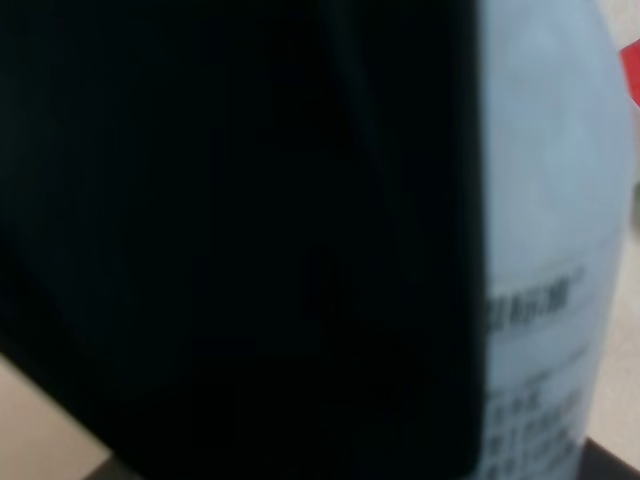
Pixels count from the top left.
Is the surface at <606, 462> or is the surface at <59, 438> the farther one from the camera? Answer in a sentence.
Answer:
My answer is the surface at <59, 438>.
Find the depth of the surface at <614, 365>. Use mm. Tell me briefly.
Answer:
327 mm, roughly.
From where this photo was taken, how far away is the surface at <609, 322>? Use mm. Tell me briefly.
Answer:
About 332 mm.
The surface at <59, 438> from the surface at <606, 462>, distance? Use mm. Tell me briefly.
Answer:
Looks like 277 mm.
